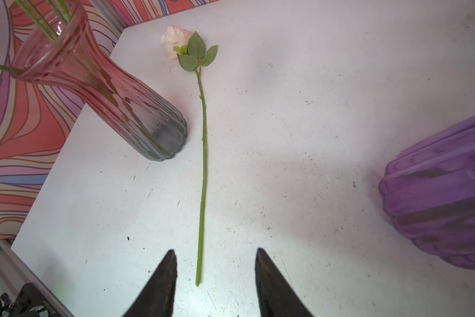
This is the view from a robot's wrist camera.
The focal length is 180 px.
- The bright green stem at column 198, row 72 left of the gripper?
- Yes
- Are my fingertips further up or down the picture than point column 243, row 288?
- The fingertips are further up in the picture.
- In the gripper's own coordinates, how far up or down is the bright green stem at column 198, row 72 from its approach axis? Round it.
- You'd move 7 cm up.
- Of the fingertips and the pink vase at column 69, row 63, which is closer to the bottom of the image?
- The fingertips are closer to the bottom edge than the pink vase at column 69, row 63.
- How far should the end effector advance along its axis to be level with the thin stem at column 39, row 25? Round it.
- About 18 cm.
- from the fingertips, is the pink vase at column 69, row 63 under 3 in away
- No
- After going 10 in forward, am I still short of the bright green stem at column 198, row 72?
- Yes
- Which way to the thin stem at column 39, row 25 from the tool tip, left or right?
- The answer is left.
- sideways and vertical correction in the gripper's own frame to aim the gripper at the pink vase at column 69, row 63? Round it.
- It's 14 cm left and 9 cm up in the gripper's frame.
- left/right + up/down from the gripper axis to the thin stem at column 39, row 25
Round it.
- The in-plane displacement from the gripper axis to the thin stem at column 39, row 25 amounts to 19 cm left and 12 cm up.
